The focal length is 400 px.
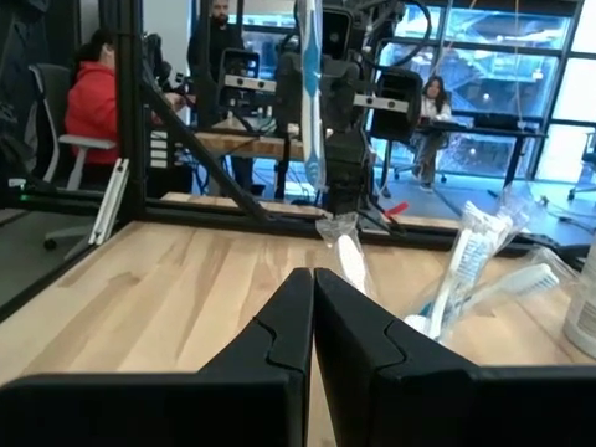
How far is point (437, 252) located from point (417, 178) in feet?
12.431

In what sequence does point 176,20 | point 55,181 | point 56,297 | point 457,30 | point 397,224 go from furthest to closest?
1. point 457,30
2. point 176,20
3. point 55,181
4. point 397,224
5. point 56,297

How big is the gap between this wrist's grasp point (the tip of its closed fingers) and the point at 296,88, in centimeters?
26.7

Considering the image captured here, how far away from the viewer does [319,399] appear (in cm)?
34.2

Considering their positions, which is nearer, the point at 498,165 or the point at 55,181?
the point at 55,181

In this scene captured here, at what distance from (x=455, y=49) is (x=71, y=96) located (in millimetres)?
3767

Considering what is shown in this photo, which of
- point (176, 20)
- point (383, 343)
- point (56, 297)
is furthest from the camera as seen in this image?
point (176, 20)

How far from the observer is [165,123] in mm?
637

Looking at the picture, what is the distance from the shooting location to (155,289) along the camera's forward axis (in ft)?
1.580

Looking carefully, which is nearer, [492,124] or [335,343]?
[335,343]

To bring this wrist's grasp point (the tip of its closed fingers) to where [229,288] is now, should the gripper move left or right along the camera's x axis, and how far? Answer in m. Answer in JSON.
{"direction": "left", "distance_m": 0.092}

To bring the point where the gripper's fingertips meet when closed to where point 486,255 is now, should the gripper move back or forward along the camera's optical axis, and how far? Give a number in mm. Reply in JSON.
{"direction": "forward", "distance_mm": 136}

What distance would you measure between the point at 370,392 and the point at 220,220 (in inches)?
25.25

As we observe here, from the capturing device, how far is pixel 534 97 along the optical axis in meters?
4.287

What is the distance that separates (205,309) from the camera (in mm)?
452

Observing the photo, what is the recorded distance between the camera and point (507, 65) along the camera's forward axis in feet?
13.858

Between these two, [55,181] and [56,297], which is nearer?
[56,297]

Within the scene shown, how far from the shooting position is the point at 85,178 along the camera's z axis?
2.030 m

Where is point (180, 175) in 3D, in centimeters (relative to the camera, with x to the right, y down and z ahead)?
(-53.1, -21.6, 180.5)

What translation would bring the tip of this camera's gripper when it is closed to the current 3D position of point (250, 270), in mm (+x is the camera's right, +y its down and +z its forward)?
(-72, 47, 448)

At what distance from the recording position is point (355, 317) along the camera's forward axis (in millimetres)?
77

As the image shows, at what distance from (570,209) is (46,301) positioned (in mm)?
4543

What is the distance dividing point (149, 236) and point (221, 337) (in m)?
0.289

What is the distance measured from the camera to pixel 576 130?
14.123 feet

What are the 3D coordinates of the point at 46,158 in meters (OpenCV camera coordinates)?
(-1.308, -0.338, 2.034)

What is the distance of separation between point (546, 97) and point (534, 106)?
0.145 metres

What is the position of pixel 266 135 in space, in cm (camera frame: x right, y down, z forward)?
(-13.4, -36.7, 169.1)
